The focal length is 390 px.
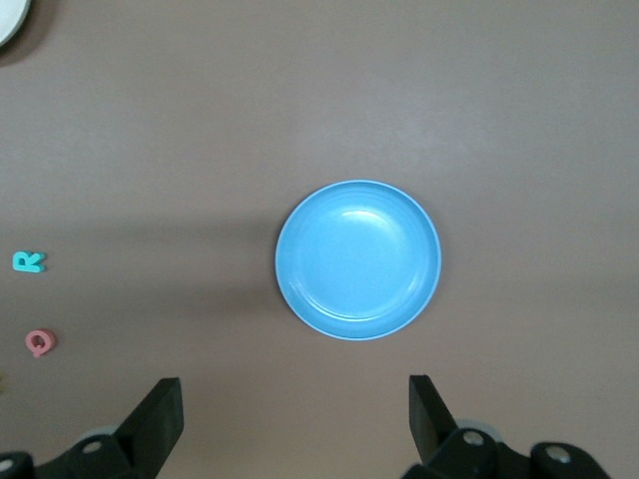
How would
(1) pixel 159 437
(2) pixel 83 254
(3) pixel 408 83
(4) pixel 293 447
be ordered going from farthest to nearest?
(4) pixel 293 447, (2) pixel 83 254, (3) pixel 408 83, (1) pixel 159 437

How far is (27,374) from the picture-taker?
0.518 m

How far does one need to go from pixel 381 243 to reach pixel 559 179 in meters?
0.230

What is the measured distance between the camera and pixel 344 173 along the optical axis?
0.469 metres

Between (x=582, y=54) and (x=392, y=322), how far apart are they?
1.263ft

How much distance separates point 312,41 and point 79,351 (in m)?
0.496

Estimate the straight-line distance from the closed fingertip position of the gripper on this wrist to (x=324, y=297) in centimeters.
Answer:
32.5

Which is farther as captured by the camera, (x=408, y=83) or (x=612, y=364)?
(x=612, y=364)

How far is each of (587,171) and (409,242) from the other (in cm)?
23.2

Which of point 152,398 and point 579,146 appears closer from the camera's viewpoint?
point 152,398

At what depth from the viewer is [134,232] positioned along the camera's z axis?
19.05 inches

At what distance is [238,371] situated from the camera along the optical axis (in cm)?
51.3

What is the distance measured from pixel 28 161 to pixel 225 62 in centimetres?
27.3

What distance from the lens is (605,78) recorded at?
17.59 inches

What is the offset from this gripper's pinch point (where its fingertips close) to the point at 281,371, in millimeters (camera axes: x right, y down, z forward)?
(-43, 114, 348)

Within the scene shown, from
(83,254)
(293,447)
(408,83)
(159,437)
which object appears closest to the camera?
(159,437)

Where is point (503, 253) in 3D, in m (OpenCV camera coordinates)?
(0.228, 0.016, 0.482)

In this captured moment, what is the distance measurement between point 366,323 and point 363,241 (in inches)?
4.08

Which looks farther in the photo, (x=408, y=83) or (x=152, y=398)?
(x=408, y=83)

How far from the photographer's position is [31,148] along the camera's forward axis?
468 mm

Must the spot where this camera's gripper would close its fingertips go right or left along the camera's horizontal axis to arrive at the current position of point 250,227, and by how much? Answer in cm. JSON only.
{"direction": "left", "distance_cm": 7.8}

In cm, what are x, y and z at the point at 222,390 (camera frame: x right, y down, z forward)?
(-13.4, 20.1, 51.8)

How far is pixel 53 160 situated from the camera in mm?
471

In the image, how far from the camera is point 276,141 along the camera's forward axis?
464 mm

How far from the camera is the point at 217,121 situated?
0.461 m

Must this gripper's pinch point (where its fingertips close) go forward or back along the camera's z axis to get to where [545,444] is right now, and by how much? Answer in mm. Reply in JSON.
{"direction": "back", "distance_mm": 65}

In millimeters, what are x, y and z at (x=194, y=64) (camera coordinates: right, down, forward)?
(-150, -208, 451)
